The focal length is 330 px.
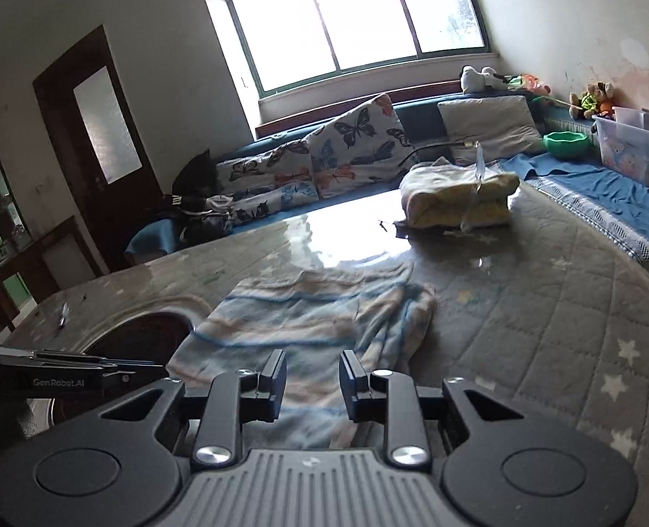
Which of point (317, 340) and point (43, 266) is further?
point (43, 266)

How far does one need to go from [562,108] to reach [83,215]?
3641 millimetres

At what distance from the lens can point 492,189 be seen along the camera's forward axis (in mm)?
375

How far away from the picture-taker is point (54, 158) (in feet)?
6.699

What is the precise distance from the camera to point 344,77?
2.389m

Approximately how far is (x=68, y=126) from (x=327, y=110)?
2.264 metres

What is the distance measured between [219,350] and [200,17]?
2.306 metres

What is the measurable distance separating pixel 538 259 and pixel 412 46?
281.0cm

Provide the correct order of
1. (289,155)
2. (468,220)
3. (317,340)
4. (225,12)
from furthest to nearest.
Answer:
(225,12) → (289,155) → (468,220) → (317,340)

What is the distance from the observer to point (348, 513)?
0.038m

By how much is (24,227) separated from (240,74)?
2.541 m

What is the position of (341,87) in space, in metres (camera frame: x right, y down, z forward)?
(0.146, -1.410, 2.421)

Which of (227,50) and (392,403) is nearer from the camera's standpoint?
(392,403)

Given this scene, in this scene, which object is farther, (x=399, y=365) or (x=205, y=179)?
(x=205, y=179)

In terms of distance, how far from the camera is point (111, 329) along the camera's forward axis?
0.439 meters

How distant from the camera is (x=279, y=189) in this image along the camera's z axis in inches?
72.37

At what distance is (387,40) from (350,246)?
2.709m

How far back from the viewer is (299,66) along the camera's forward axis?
2.488 metres

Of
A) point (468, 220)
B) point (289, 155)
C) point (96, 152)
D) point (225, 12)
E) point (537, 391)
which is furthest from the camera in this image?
point (96, 152)

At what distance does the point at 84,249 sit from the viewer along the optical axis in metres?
2.419

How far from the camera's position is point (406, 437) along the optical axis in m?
0.062

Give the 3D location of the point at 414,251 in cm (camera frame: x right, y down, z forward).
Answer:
(10.6, -1.5, 38.6)

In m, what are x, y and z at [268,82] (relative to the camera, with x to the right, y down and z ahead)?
(-0.464, -1.558, 2.550)
